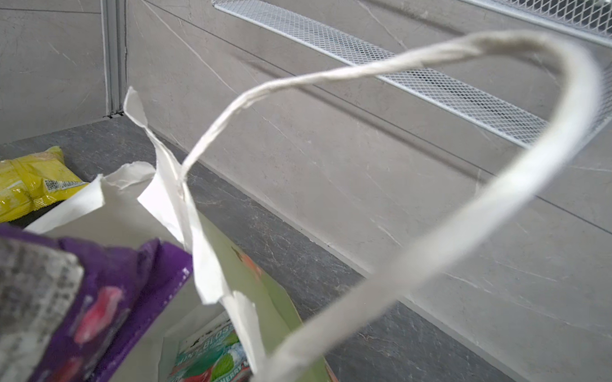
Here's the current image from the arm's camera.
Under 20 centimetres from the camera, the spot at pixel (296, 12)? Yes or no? No
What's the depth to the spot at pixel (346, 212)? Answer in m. 0.55 metres
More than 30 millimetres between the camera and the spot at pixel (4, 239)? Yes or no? Yes
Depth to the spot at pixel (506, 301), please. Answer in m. 0.49 metres
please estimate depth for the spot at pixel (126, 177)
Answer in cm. 15 centimetres
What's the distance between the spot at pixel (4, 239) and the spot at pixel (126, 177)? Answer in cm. 10 centimetres
